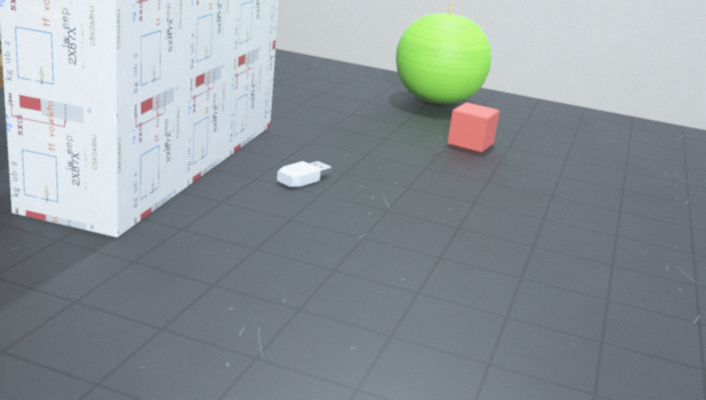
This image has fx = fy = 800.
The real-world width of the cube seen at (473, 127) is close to 3.3 cm.
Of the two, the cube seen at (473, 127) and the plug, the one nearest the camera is the plug.
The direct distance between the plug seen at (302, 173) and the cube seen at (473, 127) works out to 15.5 cm.
